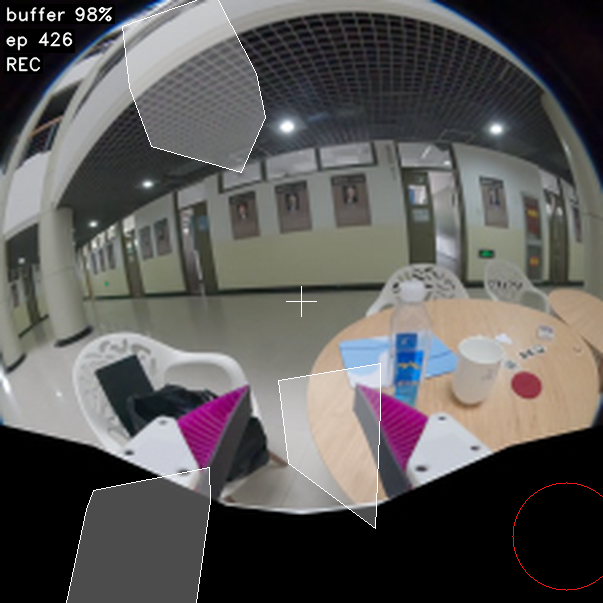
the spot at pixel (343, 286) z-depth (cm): 411
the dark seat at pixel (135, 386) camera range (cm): 67
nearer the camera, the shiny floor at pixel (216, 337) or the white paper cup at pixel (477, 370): white paper cup
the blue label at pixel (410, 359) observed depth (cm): 29
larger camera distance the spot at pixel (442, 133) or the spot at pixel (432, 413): spot at pixel (442, 133)
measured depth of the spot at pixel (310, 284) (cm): 426
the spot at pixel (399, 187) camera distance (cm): 332
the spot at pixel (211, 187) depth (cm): 415
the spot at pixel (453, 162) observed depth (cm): 288
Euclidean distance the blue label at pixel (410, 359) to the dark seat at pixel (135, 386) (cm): 89
